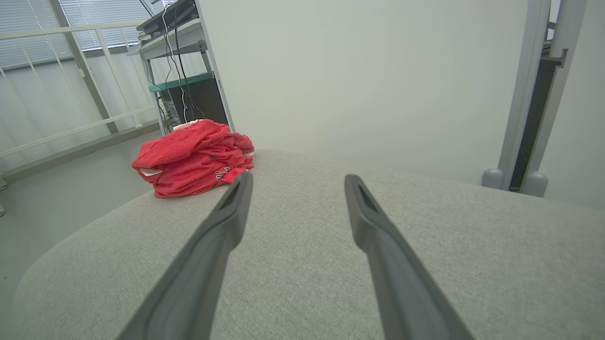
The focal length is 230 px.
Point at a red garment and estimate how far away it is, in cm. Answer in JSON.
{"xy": [196, 155], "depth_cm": 38.7}
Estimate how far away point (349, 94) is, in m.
0.690
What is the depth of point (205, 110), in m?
2.065
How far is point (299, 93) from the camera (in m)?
0.801
